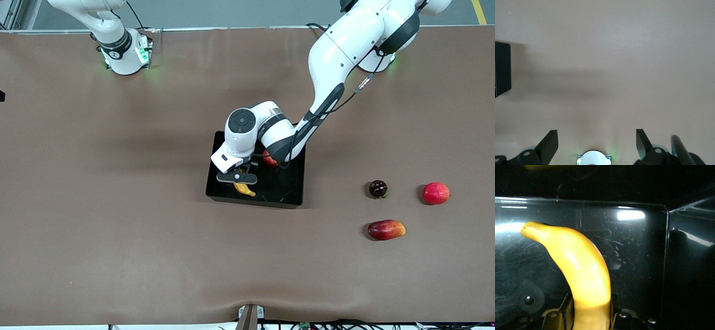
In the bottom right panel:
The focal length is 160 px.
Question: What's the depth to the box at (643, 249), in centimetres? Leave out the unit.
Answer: 18.0

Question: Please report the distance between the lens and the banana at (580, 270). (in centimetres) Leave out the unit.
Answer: 13.7

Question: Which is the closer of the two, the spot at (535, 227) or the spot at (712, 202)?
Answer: spot at (712, 202)

